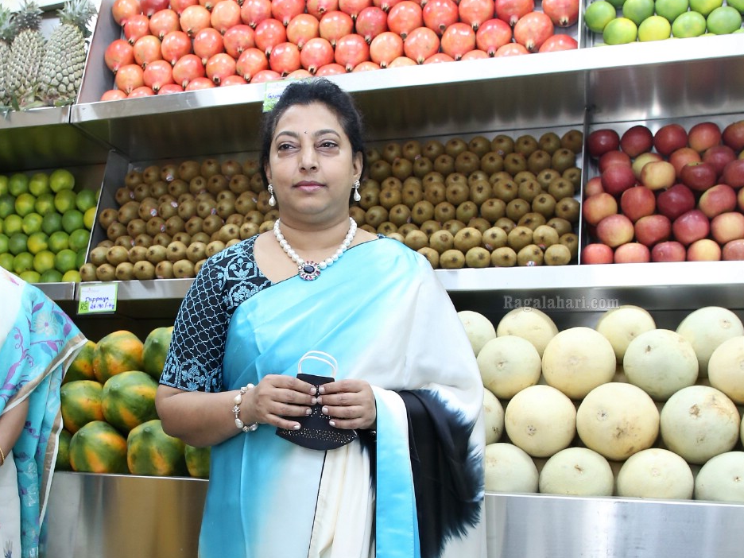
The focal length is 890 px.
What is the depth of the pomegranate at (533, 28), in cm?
295.5
